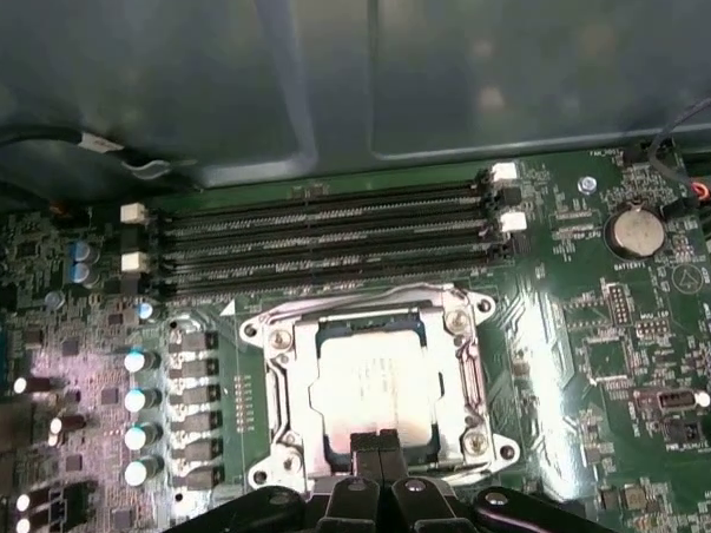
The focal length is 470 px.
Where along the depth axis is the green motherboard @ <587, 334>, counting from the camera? 0.186 m
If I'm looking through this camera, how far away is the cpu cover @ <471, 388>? 0.177 m
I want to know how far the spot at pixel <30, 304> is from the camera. 0.192 m
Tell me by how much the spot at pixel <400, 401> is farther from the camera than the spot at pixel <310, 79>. 0.035 m
